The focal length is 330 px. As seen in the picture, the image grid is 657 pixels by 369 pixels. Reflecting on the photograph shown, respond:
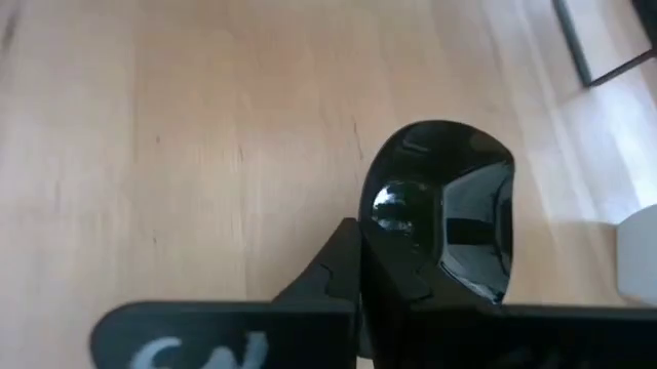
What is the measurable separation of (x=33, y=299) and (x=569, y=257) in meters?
0.277

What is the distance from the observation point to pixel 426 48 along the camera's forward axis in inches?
8.95

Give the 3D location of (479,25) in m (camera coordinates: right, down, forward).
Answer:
(0.117, -0.120, 0.252)

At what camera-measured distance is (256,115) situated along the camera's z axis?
0.575 feet

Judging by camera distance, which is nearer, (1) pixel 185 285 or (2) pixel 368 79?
(1) pixel 185 285

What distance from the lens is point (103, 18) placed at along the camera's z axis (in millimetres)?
167

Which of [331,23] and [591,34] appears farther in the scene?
[591,34]

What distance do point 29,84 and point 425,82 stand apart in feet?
0.690

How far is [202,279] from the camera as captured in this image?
145 mm

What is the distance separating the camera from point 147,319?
0.034 meters

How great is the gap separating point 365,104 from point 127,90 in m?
0.125

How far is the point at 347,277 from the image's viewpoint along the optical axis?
2.66 inches

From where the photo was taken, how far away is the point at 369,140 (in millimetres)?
191

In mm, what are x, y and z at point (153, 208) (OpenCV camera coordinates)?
(-77, 12, 147)

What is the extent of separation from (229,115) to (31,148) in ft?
0.275

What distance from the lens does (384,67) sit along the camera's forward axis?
211 mm

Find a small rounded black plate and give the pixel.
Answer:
(442, 209)

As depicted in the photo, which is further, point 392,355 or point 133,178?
point 133,178
